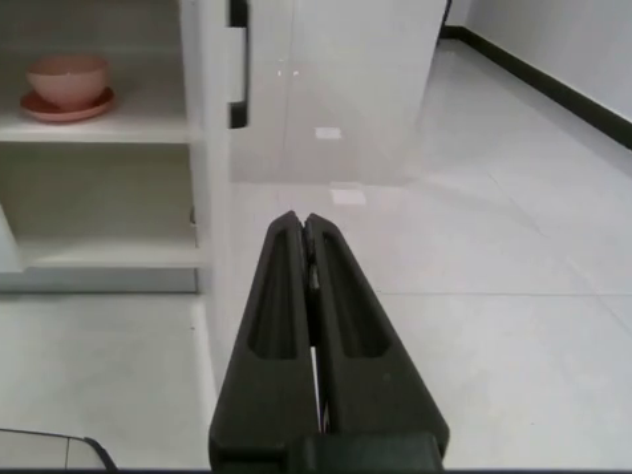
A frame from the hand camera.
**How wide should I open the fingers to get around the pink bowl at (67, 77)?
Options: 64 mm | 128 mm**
128 mm

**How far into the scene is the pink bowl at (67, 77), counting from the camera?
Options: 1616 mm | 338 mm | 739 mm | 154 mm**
739 mm

